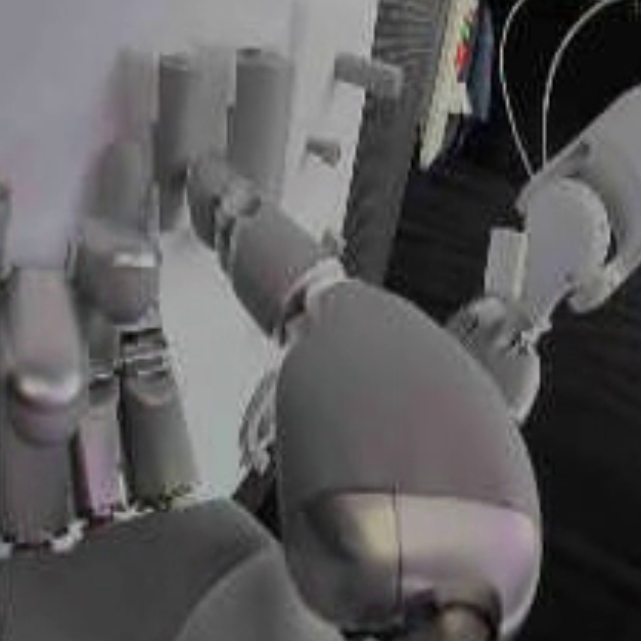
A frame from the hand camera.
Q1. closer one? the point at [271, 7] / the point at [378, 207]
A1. The point at [271, 7].

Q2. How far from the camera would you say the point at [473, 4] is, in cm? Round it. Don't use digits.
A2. One hundred thirty-nine centimetres.

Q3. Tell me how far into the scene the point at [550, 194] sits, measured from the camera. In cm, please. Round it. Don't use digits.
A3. Thirty-five centimetres.

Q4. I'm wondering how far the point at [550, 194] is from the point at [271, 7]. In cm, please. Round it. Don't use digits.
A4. Thirty centimetres.

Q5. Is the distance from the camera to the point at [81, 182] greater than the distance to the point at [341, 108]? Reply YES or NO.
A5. NO.

